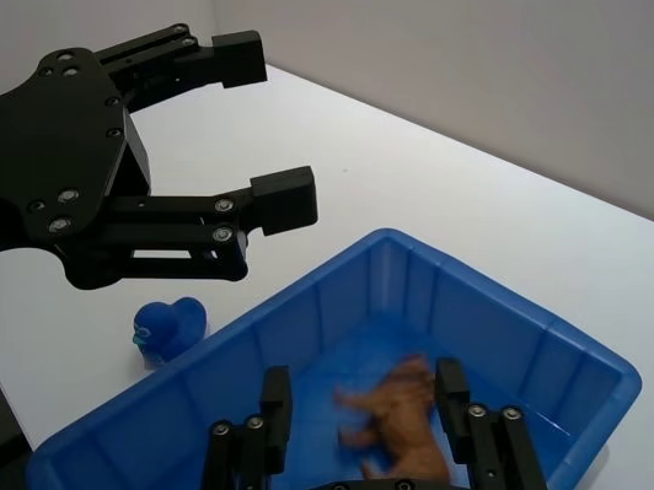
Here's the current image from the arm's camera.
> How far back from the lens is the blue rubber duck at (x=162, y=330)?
0.315 m
